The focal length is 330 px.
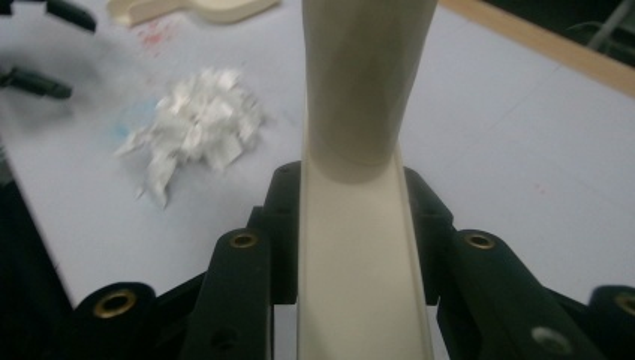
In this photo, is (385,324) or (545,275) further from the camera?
(545,275)

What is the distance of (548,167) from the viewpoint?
10.95 inches

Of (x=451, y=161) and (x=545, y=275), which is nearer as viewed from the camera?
(x=545, y=275)

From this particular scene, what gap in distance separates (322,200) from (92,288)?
20.3cm

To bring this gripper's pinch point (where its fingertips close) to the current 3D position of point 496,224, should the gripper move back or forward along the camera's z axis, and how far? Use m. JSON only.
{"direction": "forward", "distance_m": 0.131}

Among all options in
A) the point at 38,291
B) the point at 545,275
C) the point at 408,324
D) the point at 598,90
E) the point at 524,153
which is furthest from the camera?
the point at 598,90

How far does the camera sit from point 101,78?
12.95 inches

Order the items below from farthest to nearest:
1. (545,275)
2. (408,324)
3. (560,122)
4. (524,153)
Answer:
(560,122)
(524,153)
(545,275)
(408,324)

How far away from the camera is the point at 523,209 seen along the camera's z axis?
9.93 inches

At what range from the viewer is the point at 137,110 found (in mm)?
304

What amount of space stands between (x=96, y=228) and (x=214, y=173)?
91mm

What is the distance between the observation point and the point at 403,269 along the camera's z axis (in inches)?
2.93

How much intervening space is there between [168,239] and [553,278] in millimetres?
268

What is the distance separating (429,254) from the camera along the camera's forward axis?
79mm

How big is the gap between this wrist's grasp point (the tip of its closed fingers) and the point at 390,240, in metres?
0.036

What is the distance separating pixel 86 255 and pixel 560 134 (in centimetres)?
40.5

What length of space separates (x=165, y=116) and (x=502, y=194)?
0.979 feet

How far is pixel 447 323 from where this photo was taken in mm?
72

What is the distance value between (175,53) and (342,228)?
1.162ft

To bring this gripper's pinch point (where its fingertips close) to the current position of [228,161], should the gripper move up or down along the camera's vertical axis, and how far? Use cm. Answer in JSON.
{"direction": "up", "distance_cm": 2.2}

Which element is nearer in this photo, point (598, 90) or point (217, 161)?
point (217, 161)

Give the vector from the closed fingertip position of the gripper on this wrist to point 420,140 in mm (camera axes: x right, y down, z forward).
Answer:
(83, -42, 179)

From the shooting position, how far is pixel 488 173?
0.272 metres

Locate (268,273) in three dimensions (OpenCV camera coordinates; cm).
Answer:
(-0.9, 1.8, 6.3)

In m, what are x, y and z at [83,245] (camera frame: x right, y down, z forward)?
(-0.163, 0.046, 0.225)

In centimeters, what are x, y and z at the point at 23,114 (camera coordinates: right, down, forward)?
(-26.9, -6.0, 29.7)

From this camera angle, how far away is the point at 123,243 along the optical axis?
227 mm
